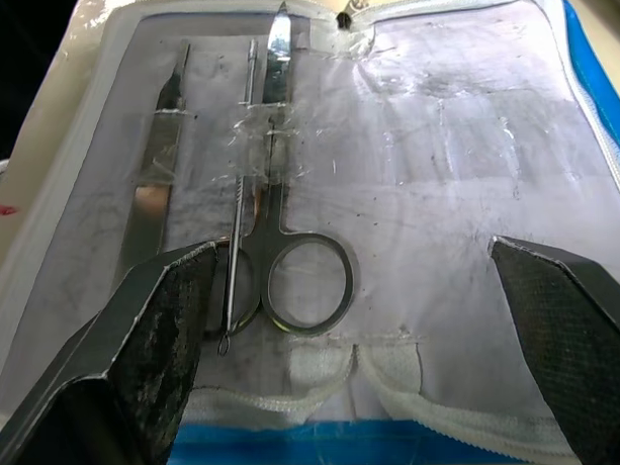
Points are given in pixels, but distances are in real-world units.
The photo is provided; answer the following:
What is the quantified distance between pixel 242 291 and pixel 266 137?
0.172 feet

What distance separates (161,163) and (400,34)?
100 millimetres

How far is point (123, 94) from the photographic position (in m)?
0.137

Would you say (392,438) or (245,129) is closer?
(392,438)

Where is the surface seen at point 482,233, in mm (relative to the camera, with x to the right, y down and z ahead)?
(49, 0, 110)

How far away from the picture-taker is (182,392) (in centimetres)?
7.4

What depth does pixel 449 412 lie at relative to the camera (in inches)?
3.33

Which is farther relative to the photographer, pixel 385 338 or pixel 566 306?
pixel 385 338

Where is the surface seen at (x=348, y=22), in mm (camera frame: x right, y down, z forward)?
(15, -82, 152)

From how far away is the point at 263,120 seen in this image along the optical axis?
13.1cm

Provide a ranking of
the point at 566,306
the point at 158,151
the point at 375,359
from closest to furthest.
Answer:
the point at 566,306 → the point at 375,359 → the point at 158,151

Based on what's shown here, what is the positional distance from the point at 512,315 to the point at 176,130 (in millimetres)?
111

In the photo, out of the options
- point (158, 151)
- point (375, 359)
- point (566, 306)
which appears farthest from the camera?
point (158, 151)

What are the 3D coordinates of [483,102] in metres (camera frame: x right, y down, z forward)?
(0.059, -0.044, 0.132)

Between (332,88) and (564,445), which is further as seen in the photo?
(332,88)

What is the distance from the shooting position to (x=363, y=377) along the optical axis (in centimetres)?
9.0

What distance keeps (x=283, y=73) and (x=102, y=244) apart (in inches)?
3.20

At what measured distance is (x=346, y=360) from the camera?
0.092 meters

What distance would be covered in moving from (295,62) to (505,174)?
0.082 metres

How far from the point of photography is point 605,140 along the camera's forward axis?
0.120 meters

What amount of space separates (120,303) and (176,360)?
1.5 centimetres

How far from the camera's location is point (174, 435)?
7.1cm

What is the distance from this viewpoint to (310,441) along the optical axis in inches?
3.32
